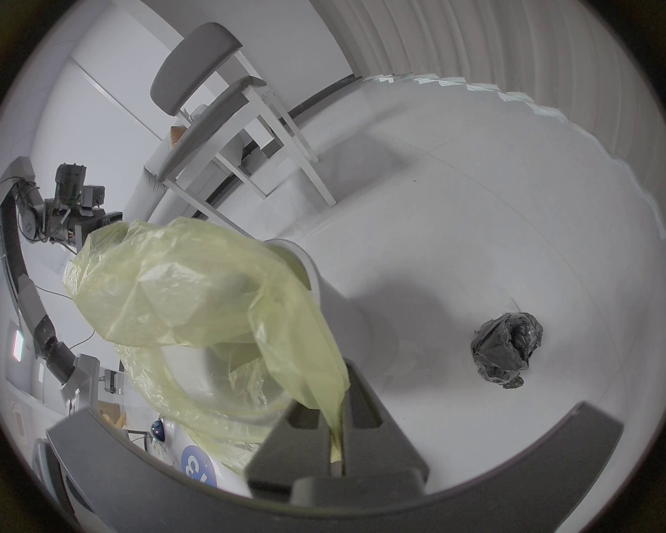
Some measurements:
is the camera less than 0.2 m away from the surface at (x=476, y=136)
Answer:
Nope
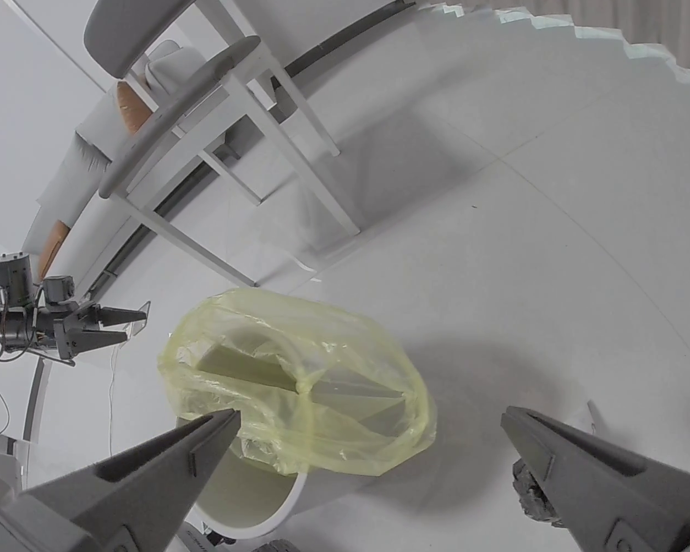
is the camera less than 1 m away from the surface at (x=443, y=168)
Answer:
Yep
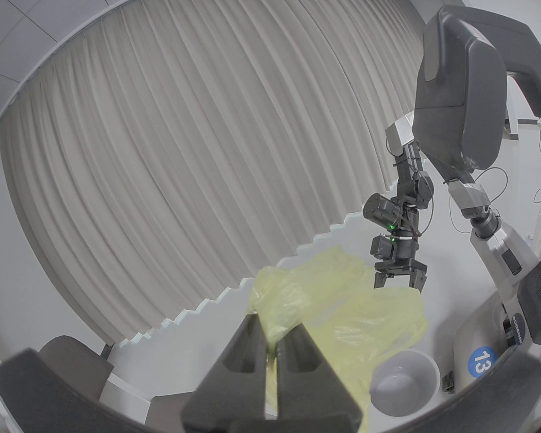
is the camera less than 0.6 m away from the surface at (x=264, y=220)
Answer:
Nope
